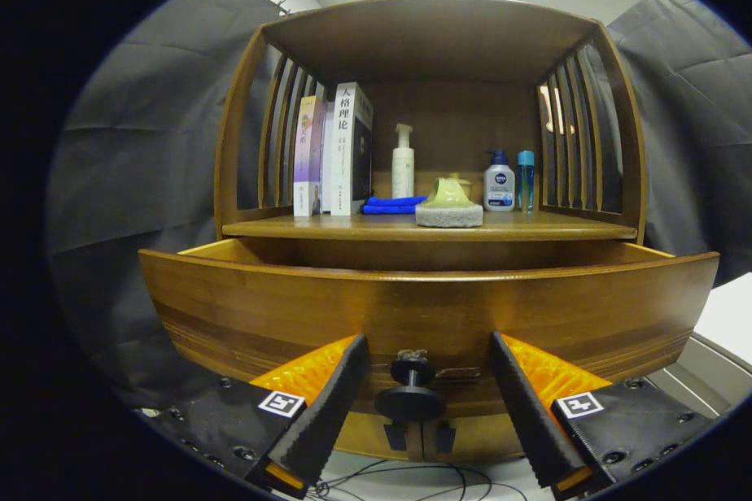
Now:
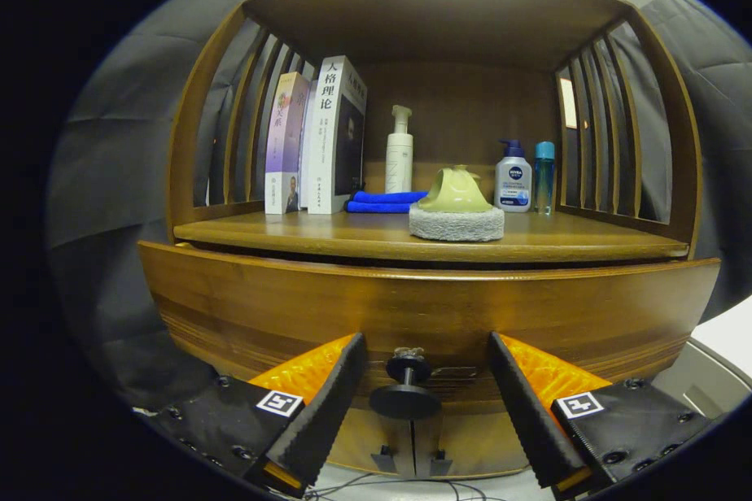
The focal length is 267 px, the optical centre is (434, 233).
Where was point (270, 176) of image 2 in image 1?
[298, 185]
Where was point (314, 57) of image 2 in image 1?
[325, 79]
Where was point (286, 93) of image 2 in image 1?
[308, 114]
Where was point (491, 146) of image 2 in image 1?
[480, 156]
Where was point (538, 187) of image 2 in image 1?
[520, 190]
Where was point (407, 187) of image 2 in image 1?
[410, 193]
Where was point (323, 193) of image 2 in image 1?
[343, 199]
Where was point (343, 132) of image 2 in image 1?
[357, 148]
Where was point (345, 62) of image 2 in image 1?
[356, 87]
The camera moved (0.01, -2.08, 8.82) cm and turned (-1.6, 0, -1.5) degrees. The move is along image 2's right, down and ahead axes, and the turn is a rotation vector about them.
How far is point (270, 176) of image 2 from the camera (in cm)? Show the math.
In image 1: (298, 185)
Lens distortion: too large to triangulate
Depth ≈ 30.6 cm
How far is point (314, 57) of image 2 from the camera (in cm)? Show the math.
In image 1: (325, 79)
Lens distortion: too large to triangulate
Depth ≈ 39.4 cm
